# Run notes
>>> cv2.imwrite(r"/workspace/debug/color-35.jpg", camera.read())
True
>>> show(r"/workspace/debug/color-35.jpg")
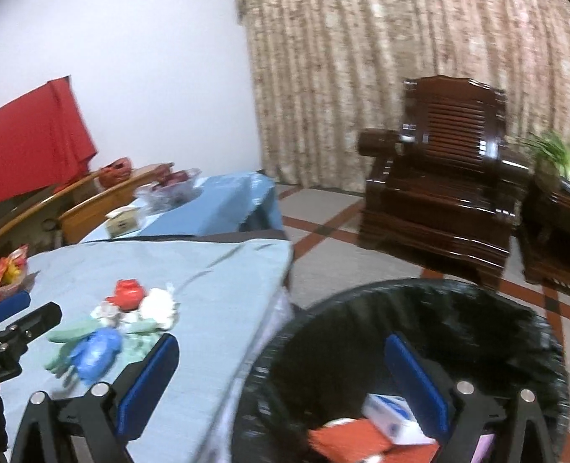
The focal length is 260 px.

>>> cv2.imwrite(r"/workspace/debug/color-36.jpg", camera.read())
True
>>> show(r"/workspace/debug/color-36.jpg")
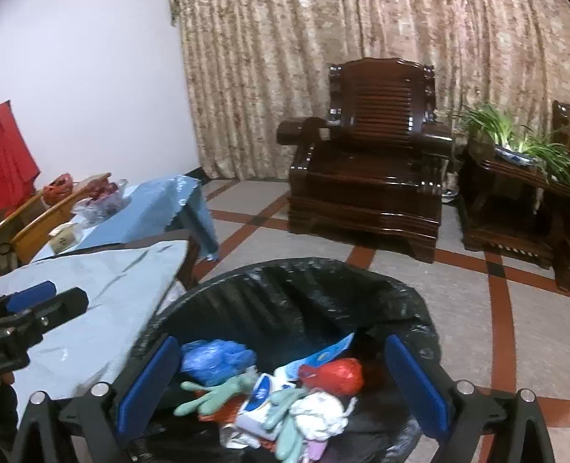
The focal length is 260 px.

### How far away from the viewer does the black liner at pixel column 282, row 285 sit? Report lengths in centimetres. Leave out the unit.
36.8

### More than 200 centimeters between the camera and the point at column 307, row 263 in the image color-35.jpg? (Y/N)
N

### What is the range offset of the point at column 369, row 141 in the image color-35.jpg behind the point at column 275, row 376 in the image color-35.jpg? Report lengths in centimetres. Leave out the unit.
92.3

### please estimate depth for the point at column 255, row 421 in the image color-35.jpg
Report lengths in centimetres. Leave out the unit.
16.7

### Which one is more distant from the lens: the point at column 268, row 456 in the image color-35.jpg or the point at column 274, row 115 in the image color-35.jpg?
point at column 274, row 115 in the image color-35.jpg

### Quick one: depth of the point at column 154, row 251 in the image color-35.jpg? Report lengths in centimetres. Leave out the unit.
54.6

